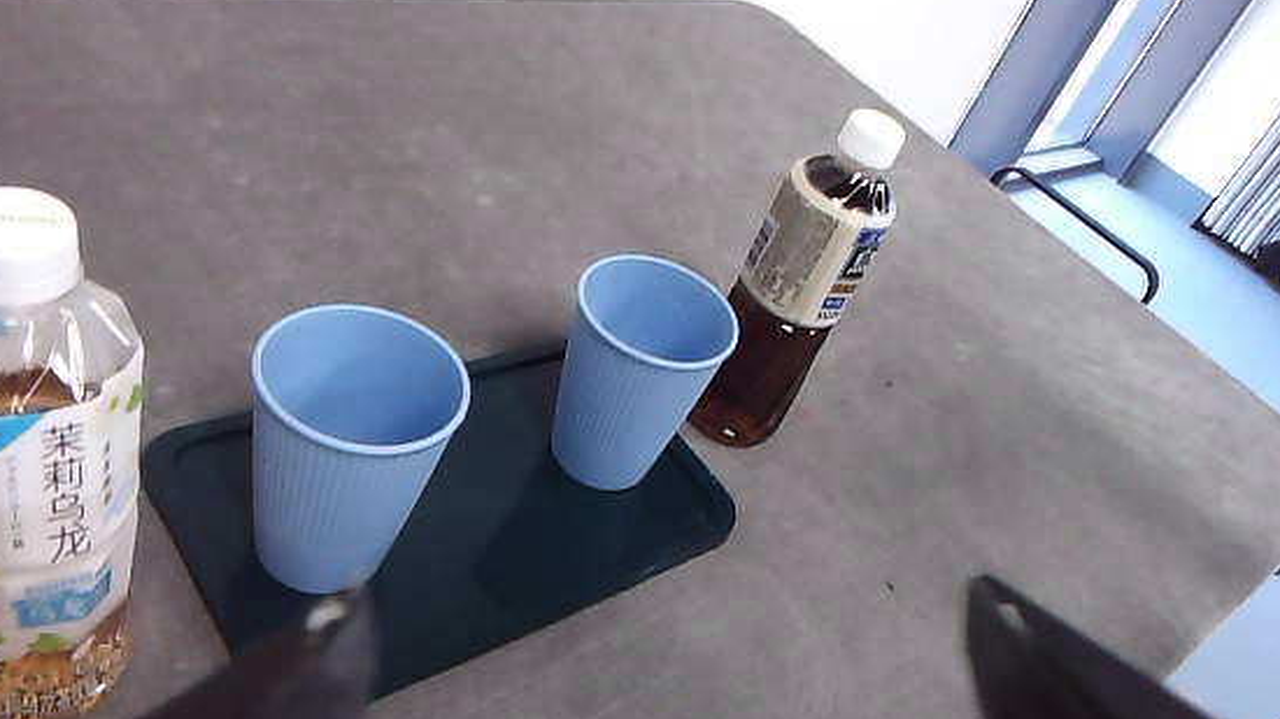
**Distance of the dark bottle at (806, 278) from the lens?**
55.6 cm

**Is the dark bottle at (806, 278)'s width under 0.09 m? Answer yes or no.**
yes

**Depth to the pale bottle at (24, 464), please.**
30.3 cm

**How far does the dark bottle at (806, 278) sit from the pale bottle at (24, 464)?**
36.7 cm

